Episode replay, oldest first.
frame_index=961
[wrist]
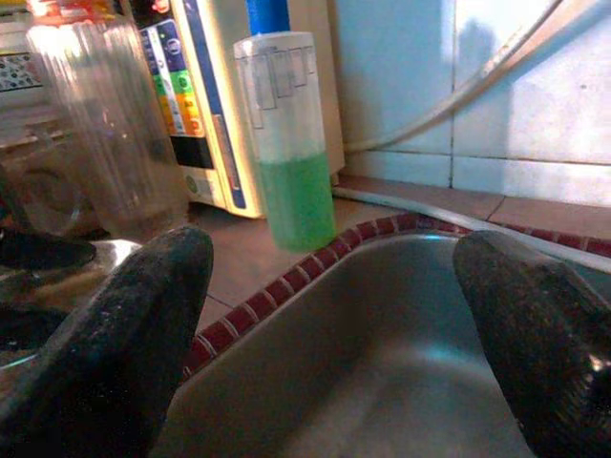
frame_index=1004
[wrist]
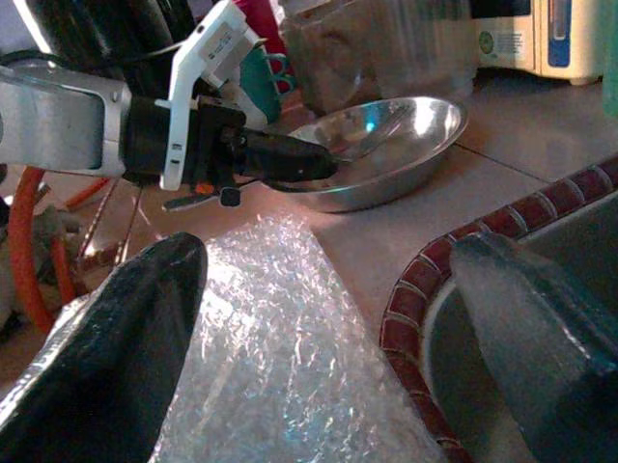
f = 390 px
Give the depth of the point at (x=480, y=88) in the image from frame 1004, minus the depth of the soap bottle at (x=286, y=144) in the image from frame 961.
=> 88 millimeters
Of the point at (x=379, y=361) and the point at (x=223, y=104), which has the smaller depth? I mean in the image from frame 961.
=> the point at (x=223, y=104)
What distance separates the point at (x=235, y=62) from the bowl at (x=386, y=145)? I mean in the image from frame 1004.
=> 157 millimeters
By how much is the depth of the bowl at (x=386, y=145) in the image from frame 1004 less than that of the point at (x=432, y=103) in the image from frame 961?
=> 57 millimeters
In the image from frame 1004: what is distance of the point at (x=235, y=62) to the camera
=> 239 millimeters
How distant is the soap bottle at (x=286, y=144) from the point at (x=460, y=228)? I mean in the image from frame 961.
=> 172 millimeters
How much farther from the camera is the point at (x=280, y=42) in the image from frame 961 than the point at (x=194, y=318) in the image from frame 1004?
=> 181 millimeters
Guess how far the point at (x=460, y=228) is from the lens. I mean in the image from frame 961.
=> 341 millimeters
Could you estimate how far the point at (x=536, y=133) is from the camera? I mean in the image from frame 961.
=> 349 millimeters
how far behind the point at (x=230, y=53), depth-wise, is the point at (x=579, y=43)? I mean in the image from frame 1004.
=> 38 millimeters
